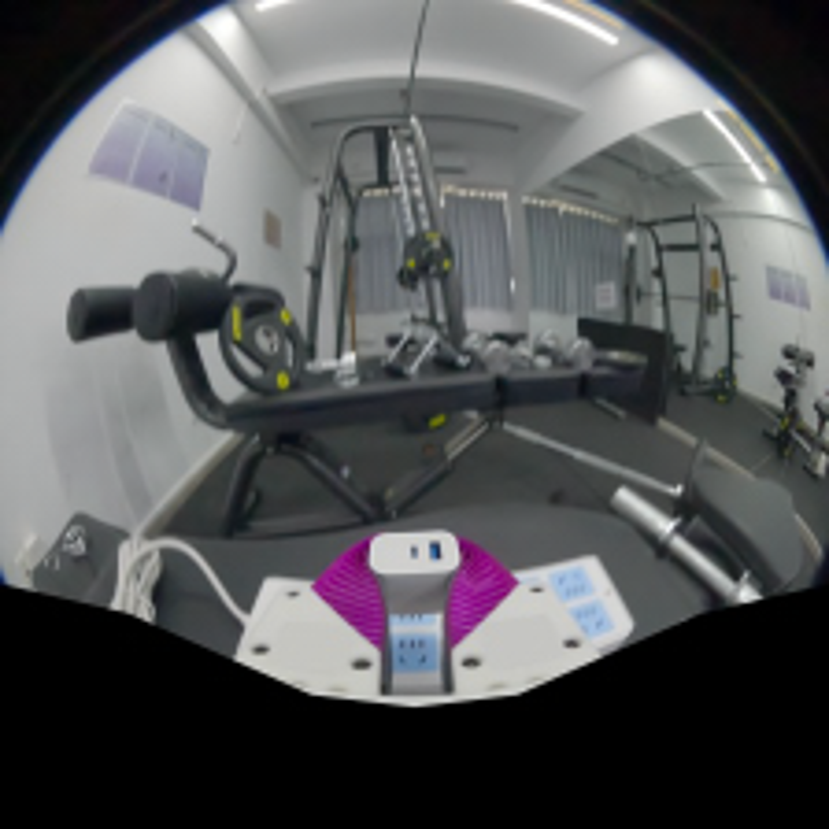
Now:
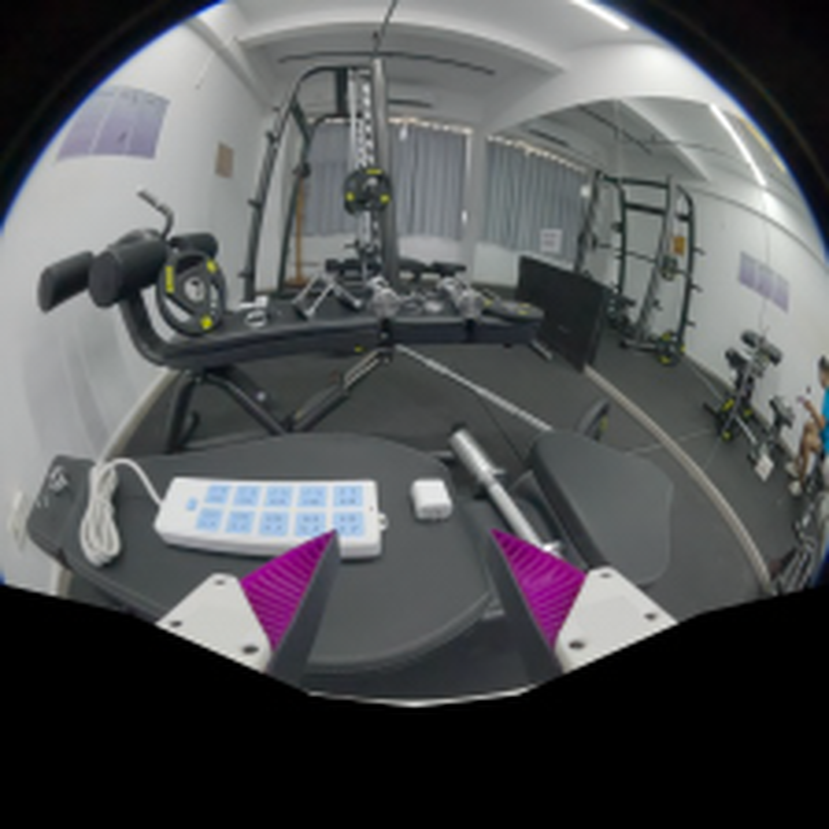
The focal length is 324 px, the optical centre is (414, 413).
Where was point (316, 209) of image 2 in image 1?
[367, 286]
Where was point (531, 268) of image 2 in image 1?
[589, 327]
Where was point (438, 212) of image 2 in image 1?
[488, 283]
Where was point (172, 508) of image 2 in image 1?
[266, 627]
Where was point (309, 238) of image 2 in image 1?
[362, 316]
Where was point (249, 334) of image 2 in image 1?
[340, 394]
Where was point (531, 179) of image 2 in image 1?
[570, 237]
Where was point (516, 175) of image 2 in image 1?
[555, 235]
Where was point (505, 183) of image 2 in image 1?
[546, 245]
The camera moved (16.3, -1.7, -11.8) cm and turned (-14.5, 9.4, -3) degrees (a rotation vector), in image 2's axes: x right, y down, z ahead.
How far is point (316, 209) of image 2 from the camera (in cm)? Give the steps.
In image 1: (367, 286)
Lens distortion: too large to triangulate
Estimated depth ≈ 353.9 cm
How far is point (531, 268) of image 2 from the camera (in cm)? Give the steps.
In image 1: (589, 327)
Lens distortion: too large to triangulate
Estimated depth ≈ 270.4 cm
